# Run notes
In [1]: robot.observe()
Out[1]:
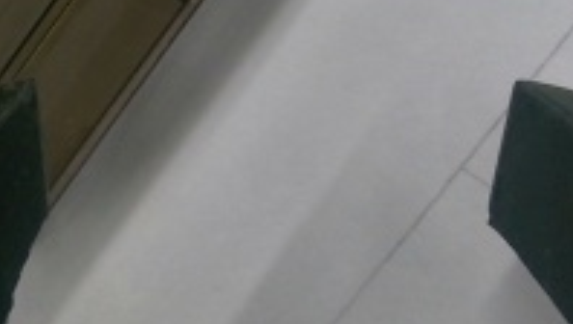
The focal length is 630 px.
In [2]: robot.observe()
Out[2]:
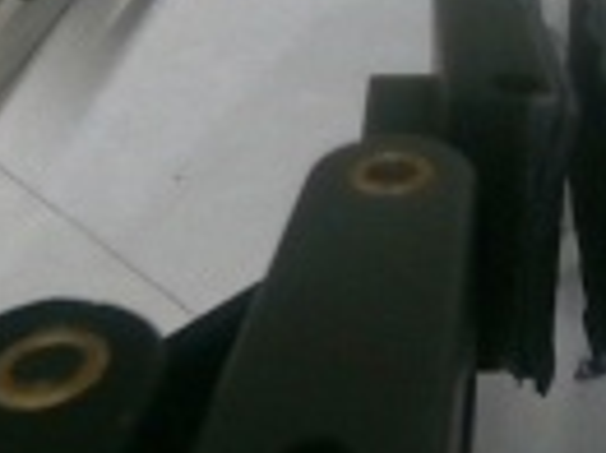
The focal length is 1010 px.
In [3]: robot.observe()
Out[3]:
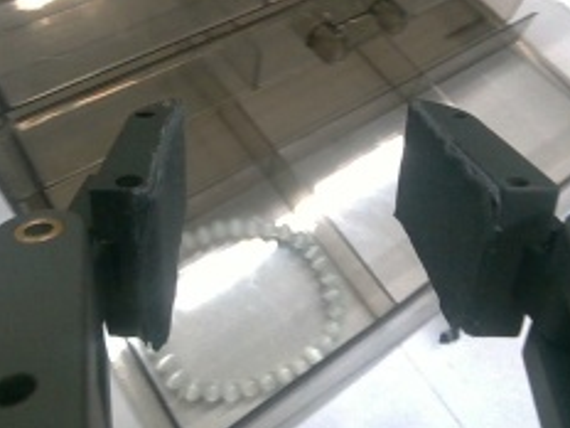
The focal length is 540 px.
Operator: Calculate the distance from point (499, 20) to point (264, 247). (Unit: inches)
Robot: 6.3 inches
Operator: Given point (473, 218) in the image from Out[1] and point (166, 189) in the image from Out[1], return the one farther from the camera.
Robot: Point (166, 189) in the image from Out[1]
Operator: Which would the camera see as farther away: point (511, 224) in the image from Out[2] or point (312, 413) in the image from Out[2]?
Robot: Point (511, 224) in the image from Out[2]
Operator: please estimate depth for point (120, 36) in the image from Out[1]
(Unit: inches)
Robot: 6.2 inches
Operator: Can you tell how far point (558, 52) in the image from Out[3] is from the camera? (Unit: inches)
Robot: 10.0 inches
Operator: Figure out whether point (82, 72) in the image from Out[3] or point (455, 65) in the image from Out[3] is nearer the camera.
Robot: Point (82, 72) in the image from Out[3]
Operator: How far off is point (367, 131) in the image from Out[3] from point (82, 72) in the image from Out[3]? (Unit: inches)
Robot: 5.0 inches
